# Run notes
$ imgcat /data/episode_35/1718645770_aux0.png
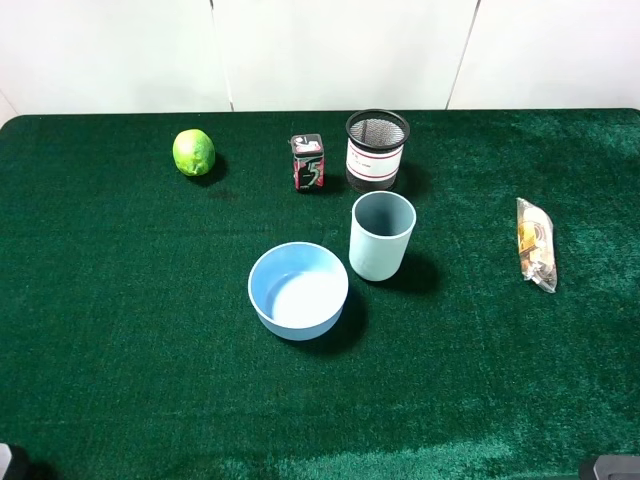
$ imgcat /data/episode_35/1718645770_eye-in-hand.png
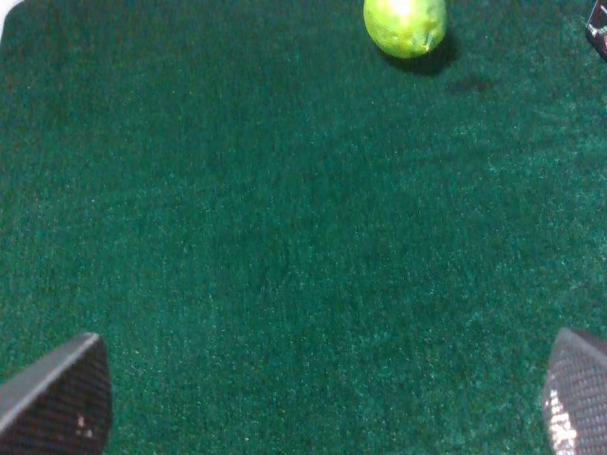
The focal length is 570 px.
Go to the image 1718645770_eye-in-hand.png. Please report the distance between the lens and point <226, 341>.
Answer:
37.6 cm
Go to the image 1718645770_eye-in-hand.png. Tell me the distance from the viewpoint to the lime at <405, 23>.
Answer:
46.4 cm
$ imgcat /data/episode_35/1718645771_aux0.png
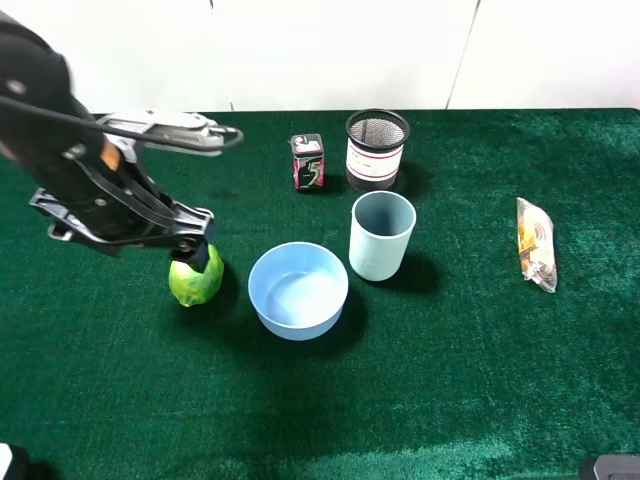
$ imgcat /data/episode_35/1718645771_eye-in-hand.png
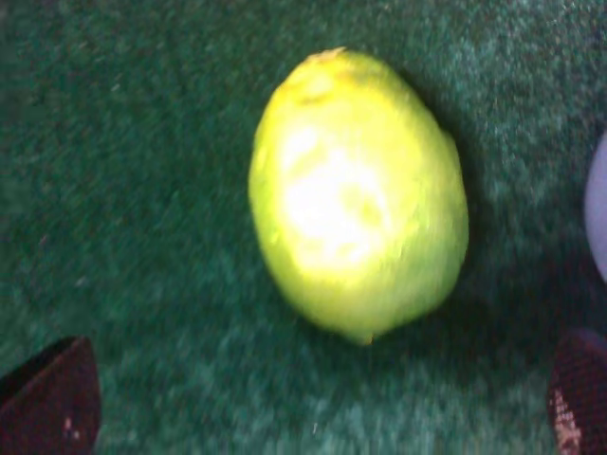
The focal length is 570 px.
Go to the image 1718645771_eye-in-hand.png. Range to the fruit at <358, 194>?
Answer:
14.6 cm
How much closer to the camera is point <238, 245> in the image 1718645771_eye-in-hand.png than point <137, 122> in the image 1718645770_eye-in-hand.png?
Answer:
27.9 cm
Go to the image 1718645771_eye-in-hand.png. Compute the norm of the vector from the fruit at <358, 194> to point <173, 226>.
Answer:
8.5 cm
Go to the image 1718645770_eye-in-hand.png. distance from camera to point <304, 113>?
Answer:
48.1 cm
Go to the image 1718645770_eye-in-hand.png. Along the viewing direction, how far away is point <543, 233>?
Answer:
40.5 cm
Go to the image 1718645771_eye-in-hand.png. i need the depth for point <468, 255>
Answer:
21.0 cm
